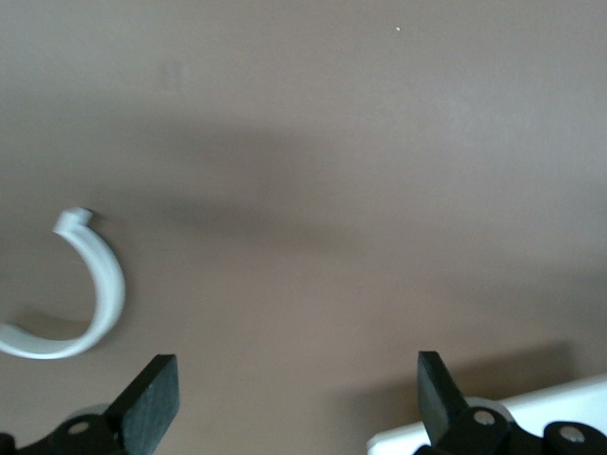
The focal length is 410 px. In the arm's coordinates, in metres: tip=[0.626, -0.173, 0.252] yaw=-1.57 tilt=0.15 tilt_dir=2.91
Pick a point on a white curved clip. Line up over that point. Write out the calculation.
White curved clip: at (6, 339)
Where the gripper would land: (323, 211)
Gap right in the image ≈ -0.345 m
Gap up in the image ≈ -0.133 m
Image right, in the arm's axes = (cos(yaw), sin(yaw)) = (cos(-1.57), sin(-1.57)) = (0.001, -1.000)
Image up, in the arm's axes = (-sin(yaw), cos(yaw)) = (1.000, 0.001)
Move = gap right · image right + gap up · image up = -0.345 · (0.001, -1.000) + (-0.133) · (1.000, 0.001) = (-0.133, 0.345) m
New position = tip + move = (0.626, -0.173) + (-0.133, 0.345) = (0.493, 0.172) m
Length of the move = √((-0.133)² + 0.345²) = 0.370 m
Lined up already (within 0.02 m)? 0.370 ≥ 0.02, so no
